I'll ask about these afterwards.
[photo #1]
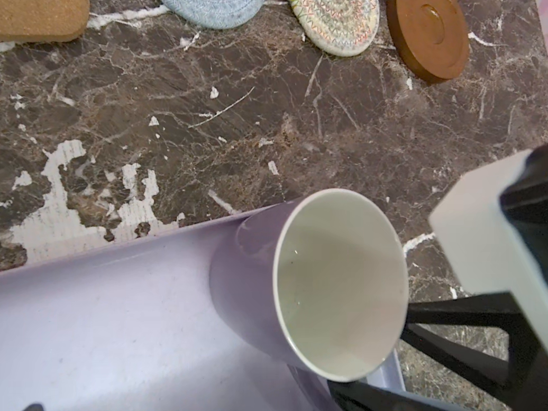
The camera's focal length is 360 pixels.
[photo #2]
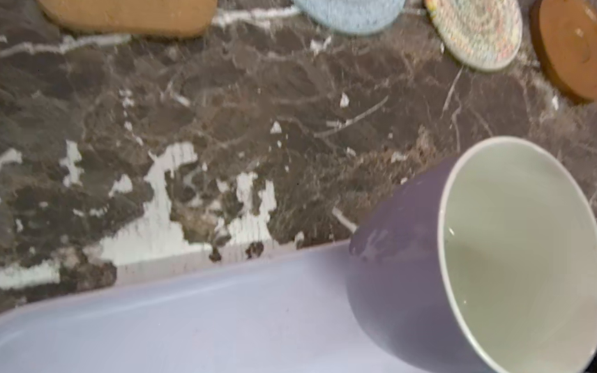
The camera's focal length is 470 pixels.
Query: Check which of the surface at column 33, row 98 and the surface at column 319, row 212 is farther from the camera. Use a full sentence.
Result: Ranking the surface at column 33, row 98 and the surface at column 319, row 212 by depth, the farther comes out as the surface at column 319, row 212.
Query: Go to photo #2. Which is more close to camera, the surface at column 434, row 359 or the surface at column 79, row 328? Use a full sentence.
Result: Weighing the surface at column 434, row 359 against the surface at column 79, row 328 for camera distance, the nearer is the surface at column 434, row 359.
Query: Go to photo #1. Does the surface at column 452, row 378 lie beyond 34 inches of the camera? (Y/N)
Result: N
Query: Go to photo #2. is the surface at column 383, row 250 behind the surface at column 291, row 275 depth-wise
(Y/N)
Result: N
